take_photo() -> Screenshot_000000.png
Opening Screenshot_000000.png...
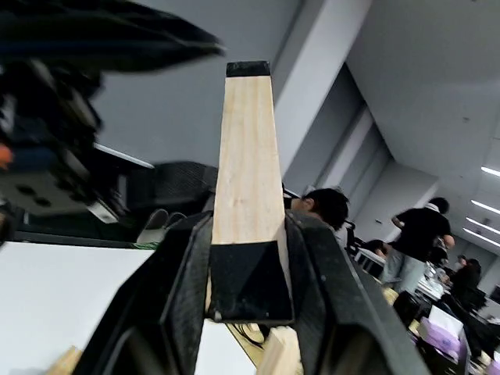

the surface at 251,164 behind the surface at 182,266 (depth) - 5.1cm
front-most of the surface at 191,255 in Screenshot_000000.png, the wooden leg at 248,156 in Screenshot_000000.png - The surface at 191,255 in Screenshot_000000.png
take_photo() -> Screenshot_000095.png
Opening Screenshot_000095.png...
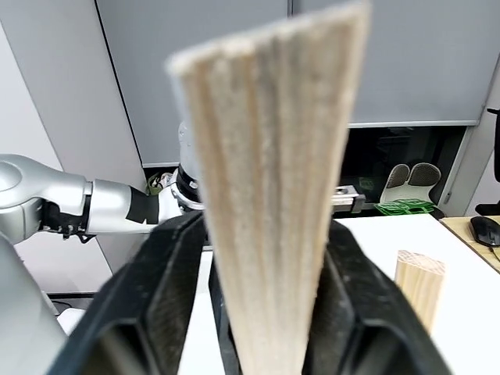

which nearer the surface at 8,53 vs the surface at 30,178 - The surface at 30,178
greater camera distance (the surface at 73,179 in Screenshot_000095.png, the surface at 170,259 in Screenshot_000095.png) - The surface at 73,179 in Screenshot_000095.png
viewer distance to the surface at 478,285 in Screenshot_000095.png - 44.9cm
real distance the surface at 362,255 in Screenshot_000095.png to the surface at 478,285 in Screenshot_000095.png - 58.2cm
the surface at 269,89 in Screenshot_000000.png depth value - 13.6cm
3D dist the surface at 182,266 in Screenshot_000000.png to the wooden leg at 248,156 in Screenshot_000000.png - 6.8cm
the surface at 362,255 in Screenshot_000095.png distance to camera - 6.3cm
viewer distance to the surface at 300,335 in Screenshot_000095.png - 6.8cm
